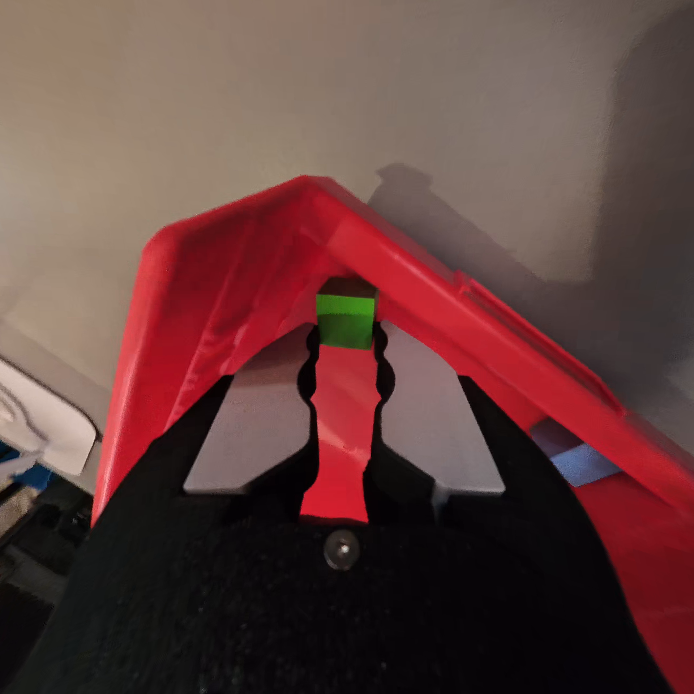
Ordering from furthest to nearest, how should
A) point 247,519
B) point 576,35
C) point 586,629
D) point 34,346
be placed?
1. point 34,346
2. point 576,35
3. point 247,519
4. point 586,629

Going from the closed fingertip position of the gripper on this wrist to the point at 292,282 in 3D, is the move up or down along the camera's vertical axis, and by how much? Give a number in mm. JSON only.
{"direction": "up", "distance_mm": 20}

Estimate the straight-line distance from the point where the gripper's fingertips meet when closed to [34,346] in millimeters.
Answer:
303

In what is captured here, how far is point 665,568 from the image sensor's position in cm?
11.9

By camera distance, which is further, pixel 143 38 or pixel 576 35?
pixel 143 38

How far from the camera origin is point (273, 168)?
13.8 cm

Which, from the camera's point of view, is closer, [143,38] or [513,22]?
[513,22]

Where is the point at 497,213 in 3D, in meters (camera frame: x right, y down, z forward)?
(0.066, -0.058, 0.126)

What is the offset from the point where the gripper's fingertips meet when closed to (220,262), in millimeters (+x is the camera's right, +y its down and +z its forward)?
(-29, -11, -74)

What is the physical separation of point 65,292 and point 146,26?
0.181m

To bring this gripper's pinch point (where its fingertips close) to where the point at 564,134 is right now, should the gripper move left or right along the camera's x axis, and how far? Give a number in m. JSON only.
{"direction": "right", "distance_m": 0.082}

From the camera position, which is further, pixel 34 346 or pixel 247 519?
pixel 34 346

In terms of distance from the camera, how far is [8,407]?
31.3 centimetres

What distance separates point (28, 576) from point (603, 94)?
71.44 inches

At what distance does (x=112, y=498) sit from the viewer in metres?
0.060

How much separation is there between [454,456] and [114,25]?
0.212m

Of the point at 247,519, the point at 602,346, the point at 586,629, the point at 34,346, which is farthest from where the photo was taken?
the point at 34,346

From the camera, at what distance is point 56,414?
308mm

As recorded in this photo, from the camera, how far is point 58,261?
201 millimetres

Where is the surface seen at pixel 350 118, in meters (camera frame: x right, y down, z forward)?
(0.001, -0.095, 0.121)

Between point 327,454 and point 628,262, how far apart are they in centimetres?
21.5

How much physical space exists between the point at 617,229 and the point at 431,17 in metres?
0.107

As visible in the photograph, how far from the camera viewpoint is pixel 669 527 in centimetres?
12.3

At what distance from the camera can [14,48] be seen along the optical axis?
0.451 feet

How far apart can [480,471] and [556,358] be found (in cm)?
7.3

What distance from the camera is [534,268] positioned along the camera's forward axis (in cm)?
13.4

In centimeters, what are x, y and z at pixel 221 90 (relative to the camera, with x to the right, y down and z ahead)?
(-5.5, -11.2, 12.7)
